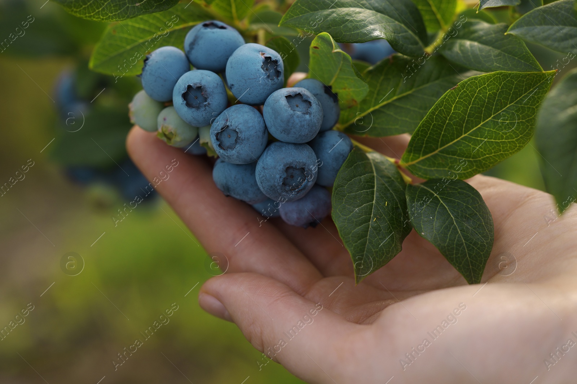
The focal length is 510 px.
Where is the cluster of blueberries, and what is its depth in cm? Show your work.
Position in the image: (249, 131)
Opposite edges: (155, 50), (329, 186)
Size in pixels = √((329 − 155)² + (186 − 50)²) = 221 px
Physical size ≈ 6.0 cm
Distance = focal length × physical size ÷ size in pixels = 510 × 6.0 ÷ 221 = 13.8 cm
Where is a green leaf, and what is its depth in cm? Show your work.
Position in the image: (476, 125)
Opposite edges: (408, 168), (554, 74)
Size in pixels = √((554 − 408)² + (168 − 74)²) = 174 px
Physical size ≈ 4.5 cm
Distance = focal length × physical size ÷ size in pixels = 510 × 4.5 ÷ 174 = 13.2 cm
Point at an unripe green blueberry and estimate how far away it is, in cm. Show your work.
Position in the image: (175, 129)
Opposite edges: (158, 114), (191, 142)
Size in pixels = √((191 − 158)² + (142 − 114)²) = 43 px
Physical size ≈ 1.2 cm
Distance = focal length × physical size ÷ size in pixels = 510 × 1.2 ÷ 43 = 14.2 cm
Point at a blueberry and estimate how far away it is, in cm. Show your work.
Position in the image: (254, 73)
Opposite edges: (243, 103), (264, 46)
Size in pixels = √((264 − 243)² + (103 − 46)²) = 61 px
Physical size ≈ 1.6 cm
Distance = focal length × physical size ÷ size in pixels = 510 × 1.6 ÷ 61 = 13.4 cm
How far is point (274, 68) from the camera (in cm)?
13.7
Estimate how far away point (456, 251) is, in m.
0.129
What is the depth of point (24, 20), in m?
0.207
